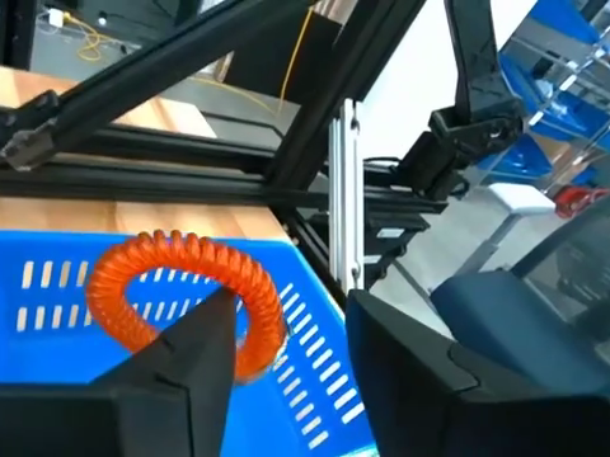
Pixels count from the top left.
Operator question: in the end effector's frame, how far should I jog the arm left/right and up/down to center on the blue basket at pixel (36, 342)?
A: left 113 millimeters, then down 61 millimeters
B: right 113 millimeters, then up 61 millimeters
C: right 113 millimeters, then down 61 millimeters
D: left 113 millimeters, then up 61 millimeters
A
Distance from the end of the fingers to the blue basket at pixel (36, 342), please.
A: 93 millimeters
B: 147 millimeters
B
